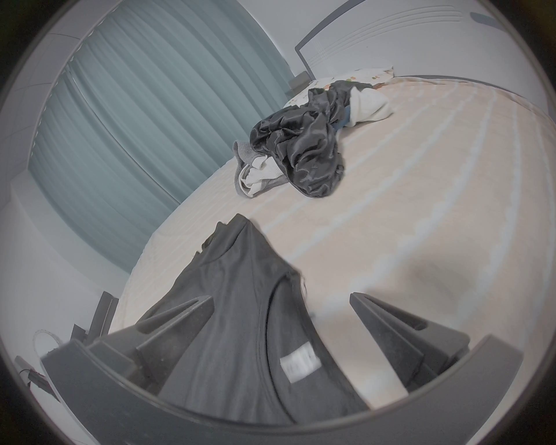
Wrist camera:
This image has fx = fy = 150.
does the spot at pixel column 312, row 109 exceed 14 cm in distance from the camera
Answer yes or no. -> Yes.
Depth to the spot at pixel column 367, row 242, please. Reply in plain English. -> Estimated at 14.1 cm.
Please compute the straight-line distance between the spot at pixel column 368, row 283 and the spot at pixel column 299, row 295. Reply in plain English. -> It's about 6.8 cm.
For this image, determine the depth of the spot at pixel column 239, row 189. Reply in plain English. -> Around 36.4 cm.
